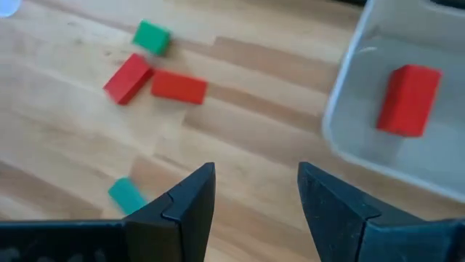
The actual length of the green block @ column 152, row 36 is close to 41 mm.
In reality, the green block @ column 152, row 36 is 29 mm wide.
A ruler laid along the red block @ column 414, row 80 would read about 65 mm.
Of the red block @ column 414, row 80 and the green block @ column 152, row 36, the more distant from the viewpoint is the green block.
